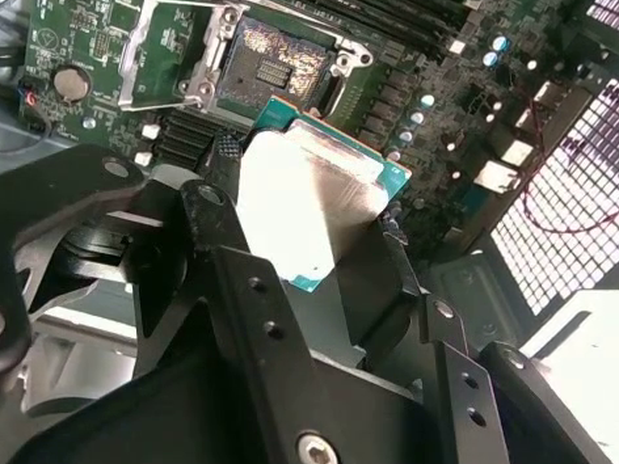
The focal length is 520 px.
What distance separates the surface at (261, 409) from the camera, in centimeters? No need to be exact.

~7 cm.

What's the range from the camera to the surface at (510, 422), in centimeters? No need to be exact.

~10 cm.

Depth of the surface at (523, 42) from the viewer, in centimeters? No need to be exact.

~31 cm.

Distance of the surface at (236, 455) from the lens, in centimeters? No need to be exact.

~7 cm.

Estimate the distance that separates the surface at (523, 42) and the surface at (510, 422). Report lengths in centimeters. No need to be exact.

~27 cm.

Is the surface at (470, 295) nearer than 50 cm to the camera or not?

Yes.

